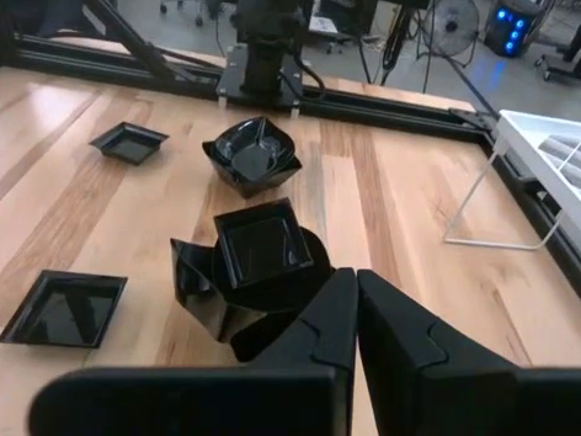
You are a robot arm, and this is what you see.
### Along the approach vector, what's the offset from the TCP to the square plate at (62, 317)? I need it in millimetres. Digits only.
144

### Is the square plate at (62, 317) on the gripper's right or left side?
left

